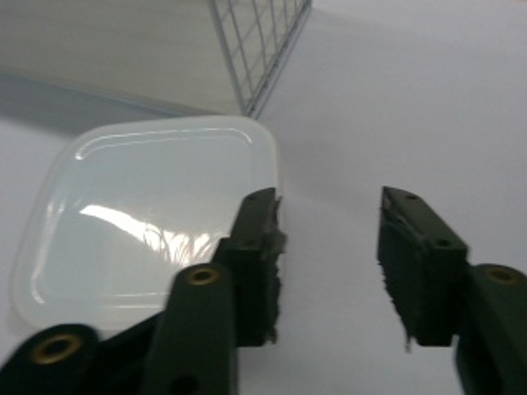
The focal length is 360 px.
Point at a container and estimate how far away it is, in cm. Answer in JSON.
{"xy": [149, 223], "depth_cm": 17.7}
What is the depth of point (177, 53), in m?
0.303
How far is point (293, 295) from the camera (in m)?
0.217
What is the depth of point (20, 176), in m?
0.271
